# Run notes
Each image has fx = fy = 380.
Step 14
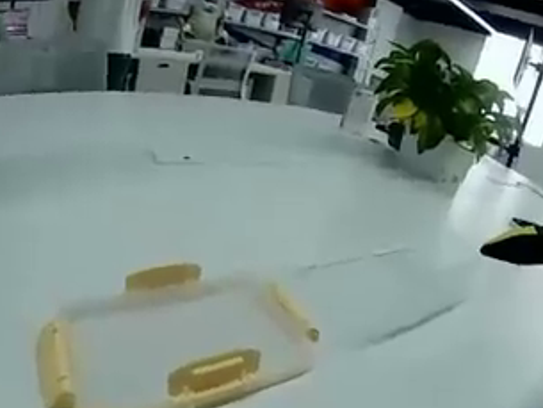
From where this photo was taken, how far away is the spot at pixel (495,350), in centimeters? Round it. about 31cm
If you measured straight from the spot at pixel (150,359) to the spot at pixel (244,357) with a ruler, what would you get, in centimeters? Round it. about 7cm
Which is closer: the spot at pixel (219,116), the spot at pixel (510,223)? the spot at pixel (510,223)
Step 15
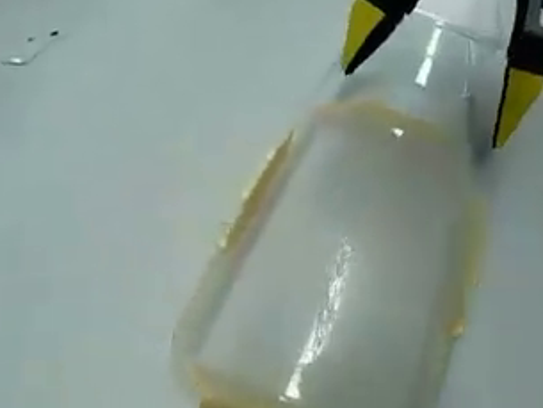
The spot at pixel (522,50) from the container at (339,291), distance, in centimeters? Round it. about 16cm
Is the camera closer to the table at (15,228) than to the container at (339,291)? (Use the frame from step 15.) no
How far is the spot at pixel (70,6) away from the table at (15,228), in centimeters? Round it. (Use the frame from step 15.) about 37cm
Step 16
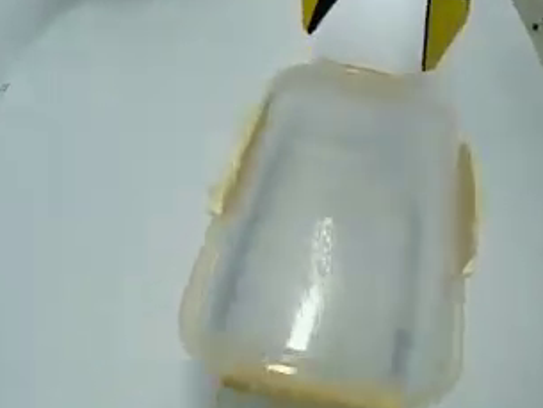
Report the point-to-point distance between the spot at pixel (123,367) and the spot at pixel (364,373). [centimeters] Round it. about 13cm
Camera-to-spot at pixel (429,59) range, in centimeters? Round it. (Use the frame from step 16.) about 19cm
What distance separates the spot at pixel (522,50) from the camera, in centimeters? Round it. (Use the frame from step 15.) about 15cm
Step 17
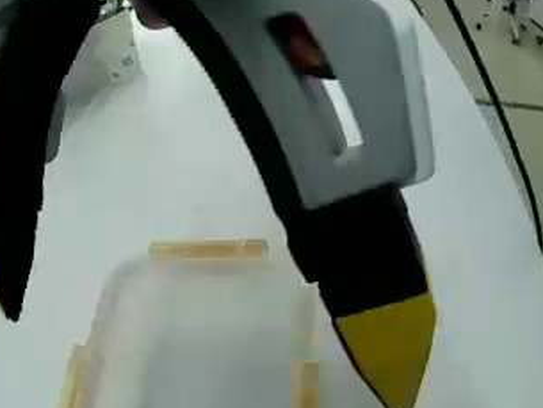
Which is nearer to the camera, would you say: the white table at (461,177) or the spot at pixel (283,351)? the spot at pixel (283,351)
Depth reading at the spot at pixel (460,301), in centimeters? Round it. about 21cm
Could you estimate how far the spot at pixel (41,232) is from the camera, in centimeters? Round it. about 33cm
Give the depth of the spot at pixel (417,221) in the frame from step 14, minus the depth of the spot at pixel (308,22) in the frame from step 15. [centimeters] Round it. 26cm
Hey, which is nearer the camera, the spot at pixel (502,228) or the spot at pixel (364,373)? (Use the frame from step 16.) the spot at pixel (364,373)
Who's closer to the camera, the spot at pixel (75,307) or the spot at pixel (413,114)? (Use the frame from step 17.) the spot at pixel (413,114)
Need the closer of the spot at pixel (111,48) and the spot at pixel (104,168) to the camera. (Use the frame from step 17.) the spot at pixel (104,168)
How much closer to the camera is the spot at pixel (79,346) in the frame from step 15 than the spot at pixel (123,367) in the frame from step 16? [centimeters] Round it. 4cm
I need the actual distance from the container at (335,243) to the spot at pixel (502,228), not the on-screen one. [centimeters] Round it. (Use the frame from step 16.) about 13cm
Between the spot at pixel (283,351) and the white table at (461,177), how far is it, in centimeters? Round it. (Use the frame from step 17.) about 21cm
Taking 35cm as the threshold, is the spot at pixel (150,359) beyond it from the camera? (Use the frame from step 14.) no
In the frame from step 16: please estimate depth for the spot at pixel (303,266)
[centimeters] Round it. about 22cm
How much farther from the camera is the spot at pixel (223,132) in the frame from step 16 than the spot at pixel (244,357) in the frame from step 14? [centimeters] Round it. 7cm
